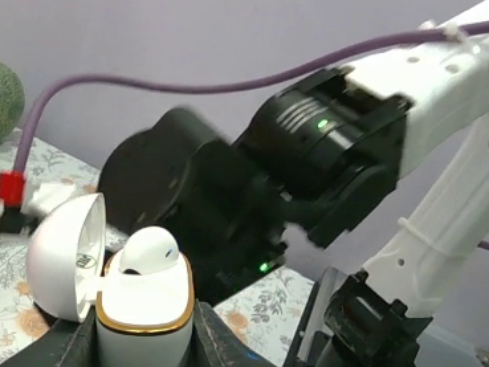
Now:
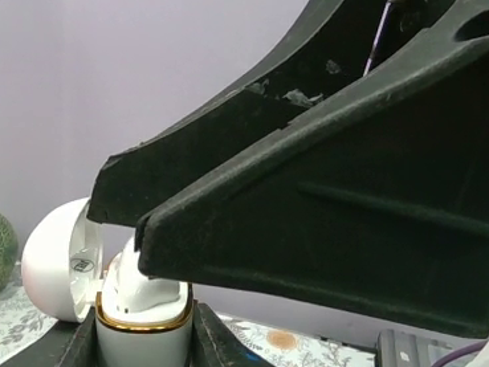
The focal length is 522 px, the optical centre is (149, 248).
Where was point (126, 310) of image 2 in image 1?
moved
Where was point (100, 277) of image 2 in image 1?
moved
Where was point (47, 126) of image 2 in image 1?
[77, 5]
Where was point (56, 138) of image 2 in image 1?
[83, 19]
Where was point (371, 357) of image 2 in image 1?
[312, 281]
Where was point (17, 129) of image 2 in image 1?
[50, 2]
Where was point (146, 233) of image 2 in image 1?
moved
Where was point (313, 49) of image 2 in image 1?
moved
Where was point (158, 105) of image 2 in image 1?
[184, 7]
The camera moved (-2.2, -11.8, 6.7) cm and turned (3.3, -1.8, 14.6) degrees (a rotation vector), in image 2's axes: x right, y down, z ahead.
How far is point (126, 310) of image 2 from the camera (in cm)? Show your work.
Match in image 1: it moved, so can't triangulate
Estimated depth ≈ 11.5 cm
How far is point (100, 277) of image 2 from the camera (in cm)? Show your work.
Match in image 1: it moved, so can't triangulate
Estimated depth ≈ 13.5 cm
